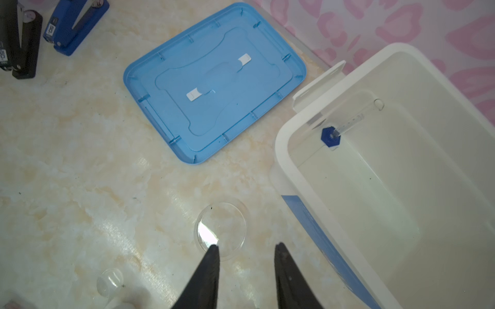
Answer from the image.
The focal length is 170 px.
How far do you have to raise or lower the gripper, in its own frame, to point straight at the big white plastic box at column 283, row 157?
Up: 7 millimeters.

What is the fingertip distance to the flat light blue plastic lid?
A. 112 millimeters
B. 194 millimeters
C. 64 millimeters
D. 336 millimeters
D

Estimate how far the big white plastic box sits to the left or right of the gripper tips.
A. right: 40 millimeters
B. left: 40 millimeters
A

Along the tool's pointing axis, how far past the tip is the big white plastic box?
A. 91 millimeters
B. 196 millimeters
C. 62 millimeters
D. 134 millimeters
A

